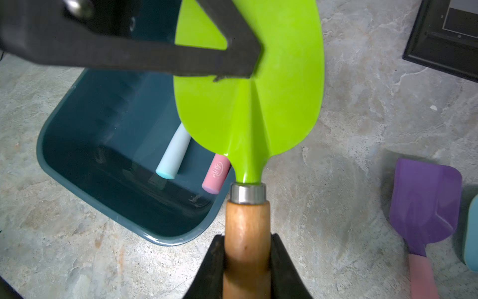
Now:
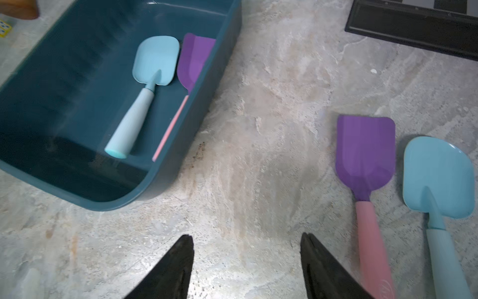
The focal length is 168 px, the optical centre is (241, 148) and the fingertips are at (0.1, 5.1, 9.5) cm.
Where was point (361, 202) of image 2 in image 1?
[416, 256]
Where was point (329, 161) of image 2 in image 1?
[380, 204]
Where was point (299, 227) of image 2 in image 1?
[346, 271]
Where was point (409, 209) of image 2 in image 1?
[467, 268]
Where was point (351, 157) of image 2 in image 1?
[408, 205]
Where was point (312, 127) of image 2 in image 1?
[363, 164]
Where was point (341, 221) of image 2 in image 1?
[391, 271]
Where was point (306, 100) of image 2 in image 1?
[357, 133]
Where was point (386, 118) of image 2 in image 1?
[451, 168]
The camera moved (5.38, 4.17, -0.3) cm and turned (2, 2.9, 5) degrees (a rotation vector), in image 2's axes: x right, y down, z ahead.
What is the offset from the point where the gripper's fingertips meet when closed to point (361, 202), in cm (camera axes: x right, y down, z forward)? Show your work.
Match in image 1: (416, 256)
Lens distortion: small
With the camera's turn undone = (416, 256) rotated by (-2, -2.9, -5) degrees = (411, 244)
Shift in x = 411 - 361 = 50 px
Pixels from centre = 411 - 241 = 170 px
Depth = (focal length * move right - pixels from centre * move ahead) / shift = (168 * 5.38 - 170 * (-0.3)) / 50 = (903.84 - (-51)) / 50 = 954.84 / 50 = 19.1 cm
Right of the camera: about 13.6 cm
Down from the camera: about 5.8 cm
From the fingertips = (right, down, depth) - fingertips = (13.6, 5.8, 19.1) - (0.1, 5.1, 9.5) = (13.5, 0.7, 9.6) cm
Would closing now pinch that exact spot? no
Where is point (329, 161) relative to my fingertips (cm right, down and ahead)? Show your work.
Match in image 1: (380, 204)
Lens distortion: small
With the camera's turn undone = (380, 204) rotated by (-2, -2.9, -5) degrees = (372, 197)
Shift in x = 372 - 329 = 43 px
Pixels from centre = 372 - 241 = 131 px
Depth = (focal length * move right - pixels from centre * move ahead) / shift = (168 * 5.38 - 131 * (-0.3)) / 43 = (903.84 - (-39.3)) / 43 = 943.14 / 43 = 21.9 cm
Right of the camera = (x - centre x) * depth / focal length = (329 - 241) * 21.9 / 168 = 11.5 cm
Down from the camera = (y - centre y) * depth / focal length = (161 - 148) * 21.9 / 168 = 1.7 cm
From the fingertips = (right, down, depth) - fingertips = (11.5, 1.7, 21.9) - (0.1, 5.1, 9.5) = (11.4, -3.4, 12.4) cm
Would closing now pinch that exact spot? no
